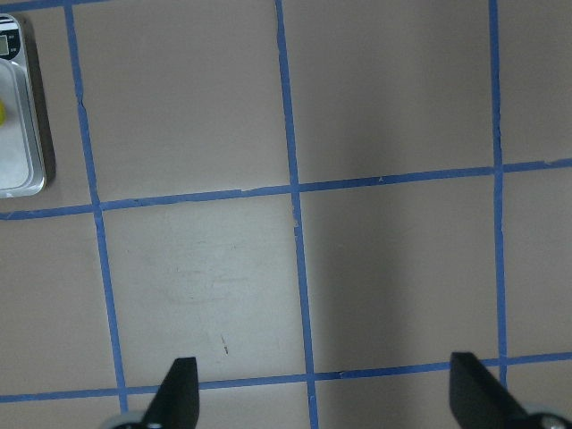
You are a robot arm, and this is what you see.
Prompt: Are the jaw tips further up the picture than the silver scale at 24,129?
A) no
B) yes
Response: A

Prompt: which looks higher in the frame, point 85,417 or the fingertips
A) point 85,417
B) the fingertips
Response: B

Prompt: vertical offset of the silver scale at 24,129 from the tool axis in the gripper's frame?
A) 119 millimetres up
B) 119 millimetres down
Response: A

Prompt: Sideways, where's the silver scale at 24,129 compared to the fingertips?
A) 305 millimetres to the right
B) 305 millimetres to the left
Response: B

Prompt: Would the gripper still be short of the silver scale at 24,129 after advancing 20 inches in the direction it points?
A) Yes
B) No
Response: B

